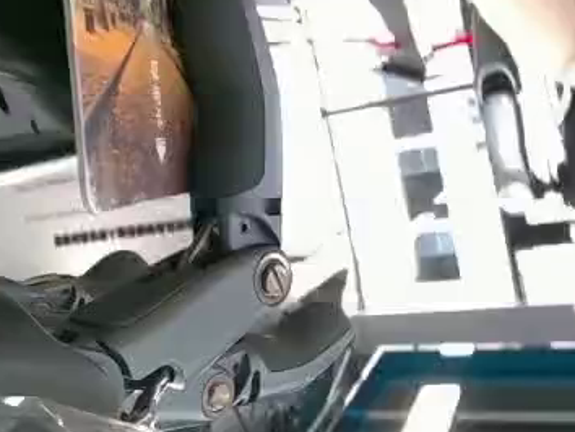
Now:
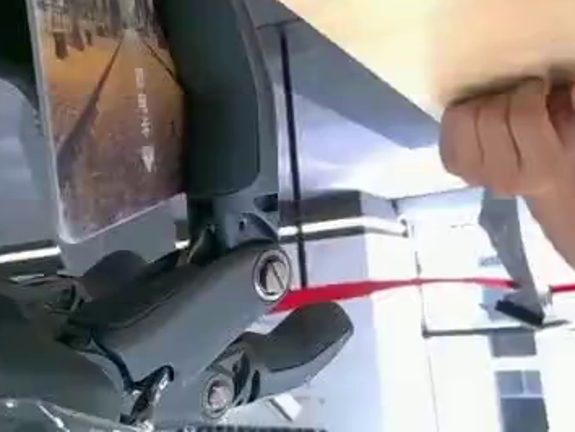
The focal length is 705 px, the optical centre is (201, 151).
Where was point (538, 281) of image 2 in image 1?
[419, 40]
